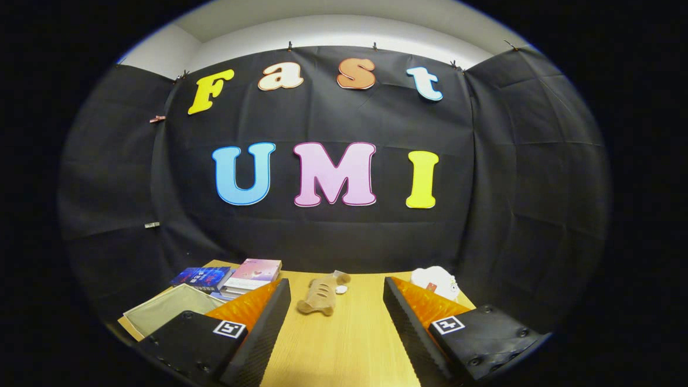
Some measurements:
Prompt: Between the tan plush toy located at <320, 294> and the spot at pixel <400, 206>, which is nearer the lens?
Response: The tan plush toy located at <320, 294>

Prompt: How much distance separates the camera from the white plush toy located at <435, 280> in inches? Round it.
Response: 18 in

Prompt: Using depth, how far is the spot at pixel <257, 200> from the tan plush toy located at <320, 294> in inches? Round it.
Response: 22 in

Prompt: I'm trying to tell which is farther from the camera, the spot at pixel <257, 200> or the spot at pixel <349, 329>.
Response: The spot at pixel <257, 200>

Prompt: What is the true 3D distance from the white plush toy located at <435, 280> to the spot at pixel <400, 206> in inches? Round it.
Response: 18 in

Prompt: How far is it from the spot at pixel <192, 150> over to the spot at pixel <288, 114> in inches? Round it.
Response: 22 in

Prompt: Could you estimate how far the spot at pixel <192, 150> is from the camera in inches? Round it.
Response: 30 in

